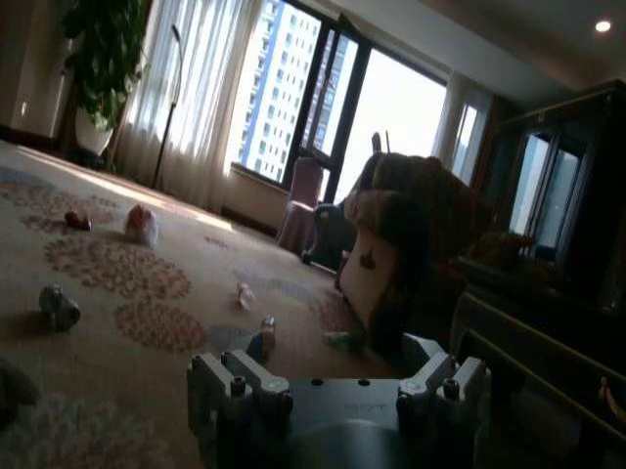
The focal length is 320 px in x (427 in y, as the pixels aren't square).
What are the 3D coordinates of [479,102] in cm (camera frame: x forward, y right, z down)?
(432.4, 222.9, -139.7)

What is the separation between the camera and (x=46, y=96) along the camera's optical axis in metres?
3.06

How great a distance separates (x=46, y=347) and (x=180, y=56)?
3.58m

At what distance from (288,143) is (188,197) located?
137.3 centimetres

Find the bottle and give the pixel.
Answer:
(266, 327)

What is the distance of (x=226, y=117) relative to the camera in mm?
3892

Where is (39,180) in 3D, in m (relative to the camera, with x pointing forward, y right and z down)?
(2.059, -1.806, -0.283)

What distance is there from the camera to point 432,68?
14.108 feet

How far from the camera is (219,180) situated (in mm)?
3936

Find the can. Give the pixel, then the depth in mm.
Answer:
(59, 308), 855 mm

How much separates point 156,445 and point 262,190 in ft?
11.70

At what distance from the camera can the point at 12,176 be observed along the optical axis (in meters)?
1.91

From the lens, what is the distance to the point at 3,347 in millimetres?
721

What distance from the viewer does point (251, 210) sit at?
13.420 feet

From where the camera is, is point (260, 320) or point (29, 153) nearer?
point (260, 320)

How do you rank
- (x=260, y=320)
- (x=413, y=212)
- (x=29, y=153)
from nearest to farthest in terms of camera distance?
(x=260, y=320)
(x=413, y=212)
(x=29, y=153)

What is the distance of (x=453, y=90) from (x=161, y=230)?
3.85 meters

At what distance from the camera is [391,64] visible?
4.34 m

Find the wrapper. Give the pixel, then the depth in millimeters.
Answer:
(141, 223), 1733 millimeters
